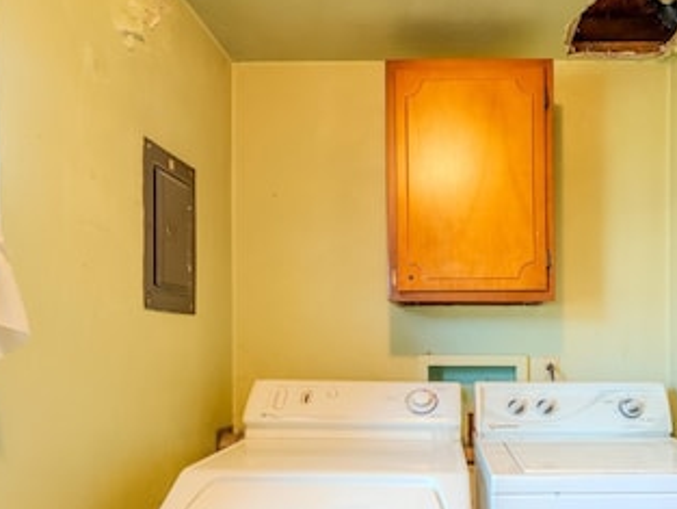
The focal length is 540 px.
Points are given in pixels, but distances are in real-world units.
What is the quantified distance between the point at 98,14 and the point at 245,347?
1.18m

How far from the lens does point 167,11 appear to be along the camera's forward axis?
1885mm

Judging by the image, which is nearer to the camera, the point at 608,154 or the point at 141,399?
the point at 141,399

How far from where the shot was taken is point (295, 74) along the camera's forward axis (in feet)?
7.68

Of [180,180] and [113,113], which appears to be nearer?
[113,113]

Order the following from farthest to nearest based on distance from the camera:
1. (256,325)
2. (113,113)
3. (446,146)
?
(256,325), (446,146), (113,113)

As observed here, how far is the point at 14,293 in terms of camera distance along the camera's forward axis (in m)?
1.02

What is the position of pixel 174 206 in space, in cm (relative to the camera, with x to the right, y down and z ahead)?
(-47, -13, 183)

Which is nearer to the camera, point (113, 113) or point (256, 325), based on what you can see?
point (113, 113)

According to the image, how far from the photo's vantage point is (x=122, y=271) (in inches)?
61.4

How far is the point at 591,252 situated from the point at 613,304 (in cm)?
22

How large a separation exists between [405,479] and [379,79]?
5.25 ft

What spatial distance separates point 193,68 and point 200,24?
0.18 metres

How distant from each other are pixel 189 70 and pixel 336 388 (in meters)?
1.15

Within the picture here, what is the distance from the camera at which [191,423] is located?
186 cm

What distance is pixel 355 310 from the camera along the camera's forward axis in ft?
7.08

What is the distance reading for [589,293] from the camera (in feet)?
6.36

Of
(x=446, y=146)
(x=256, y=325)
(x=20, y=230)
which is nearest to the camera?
(x=20, y=230)

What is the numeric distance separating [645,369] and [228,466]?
151cm

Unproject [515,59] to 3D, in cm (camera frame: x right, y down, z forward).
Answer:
(63, -66, 187)

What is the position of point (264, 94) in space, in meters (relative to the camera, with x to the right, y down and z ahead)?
(-0.25, -0.61, 2.35)

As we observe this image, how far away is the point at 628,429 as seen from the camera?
5.12ft

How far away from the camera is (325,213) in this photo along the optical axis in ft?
7.36
